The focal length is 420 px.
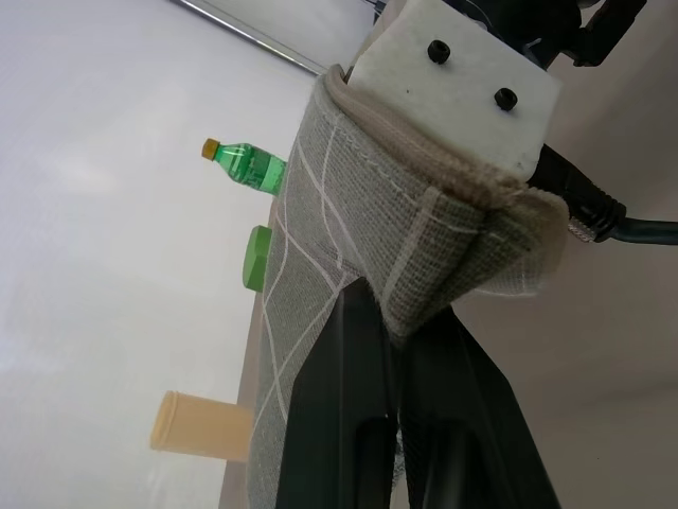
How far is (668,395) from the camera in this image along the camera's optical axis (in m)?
0.134

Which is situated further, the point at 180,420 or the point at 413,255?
the point at 180,420

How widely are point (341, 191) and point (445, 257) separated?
3.2cm

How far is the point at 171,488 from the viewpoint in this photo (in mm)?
645

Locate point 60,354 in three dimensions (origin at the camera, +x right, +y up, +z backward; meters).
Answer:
(-0.451, -0.159, -0.664)

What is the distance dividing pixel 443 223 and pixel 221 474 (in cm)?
75.1

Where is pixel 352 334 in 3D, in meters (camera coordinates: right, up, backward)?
(0.002, -0.012, -0.065)

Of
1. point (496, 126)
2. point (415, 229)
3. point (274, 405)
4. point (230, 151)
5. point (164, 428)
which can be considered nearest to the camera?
point (415, 229)

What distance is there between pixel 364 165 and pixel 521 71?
0.176 ft

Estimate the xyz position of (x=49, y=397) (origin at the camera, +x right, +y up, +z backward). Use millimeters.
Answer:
(-447, -217, -631)

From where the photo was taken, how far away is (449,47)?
9.5 centimetres

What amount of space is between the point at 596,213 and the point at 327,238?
0.245ft

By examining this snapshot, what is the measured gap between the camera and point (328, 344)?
0.066 meters

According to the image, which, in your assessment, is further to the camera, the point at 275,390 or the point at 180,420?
the point at 180,420

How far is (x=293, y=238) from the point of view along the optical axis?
12.8 centimetres

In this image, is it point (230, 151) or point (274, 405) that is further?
point (230, 151)

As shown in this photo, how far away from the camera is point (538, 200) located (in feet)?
0.198

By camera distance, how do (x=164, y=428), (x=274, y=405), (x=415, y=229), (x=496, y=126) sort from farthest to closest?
(x=164, y=428), (x=274, y=405), (x=496, y=126), (x=415, y=229)

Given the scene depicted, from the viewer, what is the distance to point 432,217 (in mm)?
60

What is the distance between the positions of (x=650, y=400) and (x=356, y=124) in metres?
0.138

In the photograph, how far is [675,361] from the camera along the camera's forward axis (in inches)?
5.37

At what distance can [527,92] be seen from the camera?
96mm
